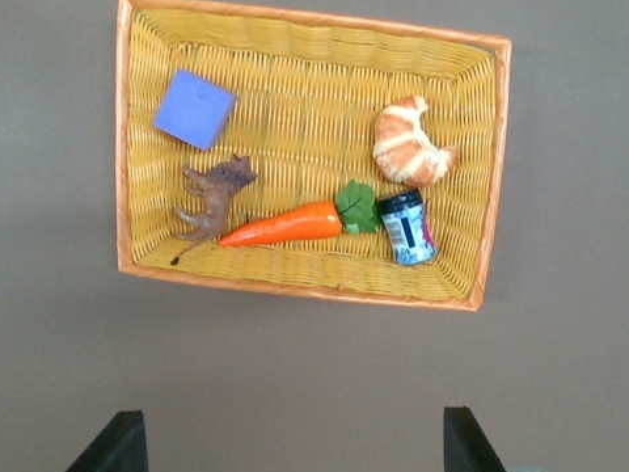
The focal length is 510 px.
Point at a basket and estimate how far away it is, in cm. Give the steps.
Position in the image: (311, 78)
Edge pixels: (117, 133), (501, 176)
Apparent span = √((501 − 117)² + (176 − 133)²) = 386 px
Real span ≈ 39.4 cm
Depth = focal length × real span ÷ apparent span = 510 × 39.4 ÷ 386 = 52.1 cm
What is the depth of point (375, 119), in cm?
57.3
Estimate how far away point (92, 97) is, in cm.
57.2
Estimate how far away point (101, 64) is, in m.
0.566
